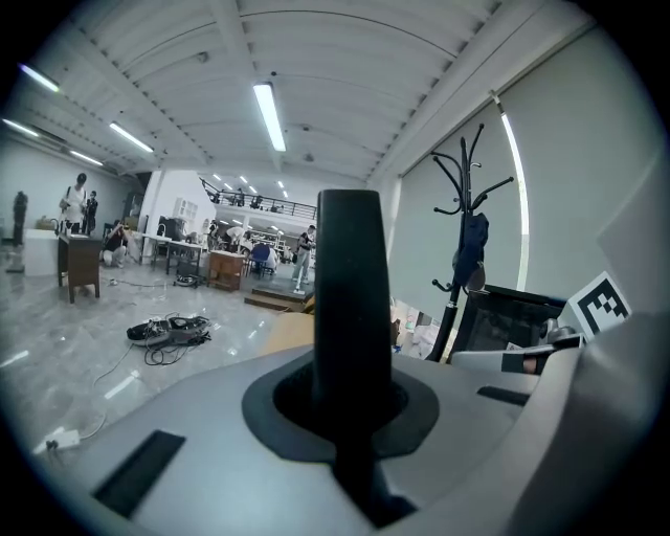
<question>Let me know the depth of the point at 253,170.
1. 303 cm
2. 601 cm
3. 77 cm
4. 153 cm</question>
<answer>1</answer>
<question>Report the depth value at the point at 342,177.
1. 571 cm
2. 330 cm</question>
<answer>2</answer>
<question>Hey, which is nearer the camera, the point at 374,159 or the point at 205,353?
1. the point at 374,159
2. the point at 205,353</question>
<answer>2</answer>
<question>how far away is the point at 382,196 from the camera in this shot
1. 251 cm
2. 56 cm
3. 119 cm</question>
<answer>1</answer>
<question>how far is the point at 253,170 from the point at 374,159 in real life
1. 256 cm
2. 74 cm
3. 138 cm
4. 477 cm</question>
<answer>1</answer>
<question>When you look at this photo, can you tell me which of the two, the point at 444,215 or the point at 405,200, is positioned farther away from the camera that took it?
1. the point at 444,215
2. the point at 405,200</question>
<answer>2</answer>
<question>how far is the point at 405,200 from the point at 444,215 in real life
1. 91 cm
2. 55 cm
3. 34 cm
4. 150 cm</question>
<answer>1</answer>
